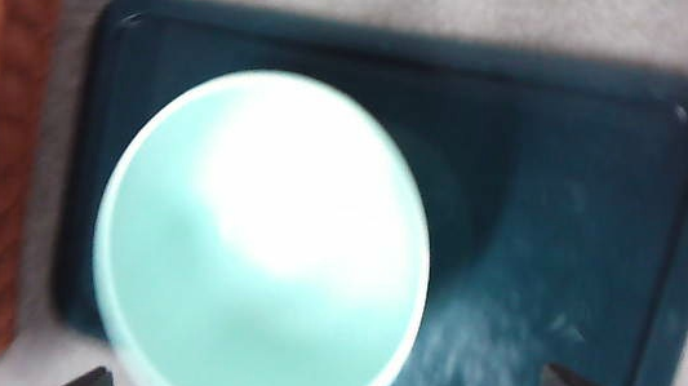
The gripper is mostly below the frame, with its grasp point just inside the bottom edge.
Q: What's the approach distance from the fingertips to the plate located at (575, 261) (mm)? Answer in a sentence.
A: In the pointing direction, the distance still to close between the jaws and the plate located at (575, 261) is 93 mm.
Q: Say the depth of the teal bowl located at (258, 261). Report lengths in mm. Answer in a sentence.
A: The teal bowl located at (258, 261) sits 249 mm from the camera.
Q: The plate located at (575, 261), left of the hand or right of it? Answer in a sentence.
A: Measured against the claw, the plate located at (575, 261) lies right.
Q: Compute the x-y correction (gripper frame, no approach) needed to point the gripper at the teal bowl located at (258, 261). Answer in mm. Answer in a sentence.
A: In the gripper's frame, pointing the fingers straight at the teal bowl located at (258, 261) calls for a shift of 30 mm to the left and 24 mm down.
